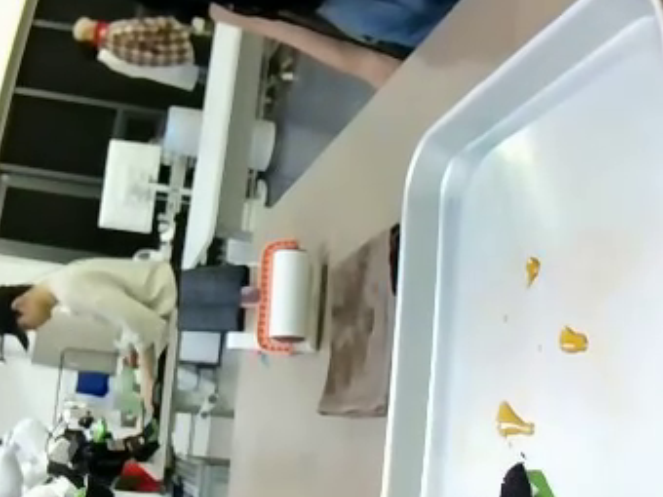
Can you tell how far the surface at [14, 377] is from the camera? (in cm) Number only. 493.3
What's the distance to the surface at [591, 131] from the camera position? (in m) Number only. 0.384
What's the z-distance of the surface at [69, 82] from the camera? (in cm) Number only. 521.1
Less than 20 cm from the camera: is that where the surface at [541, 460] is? No.
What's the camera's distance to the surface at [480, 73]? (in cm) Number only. 53.0
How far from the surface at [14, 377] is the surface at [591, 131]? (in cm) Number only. 530.0
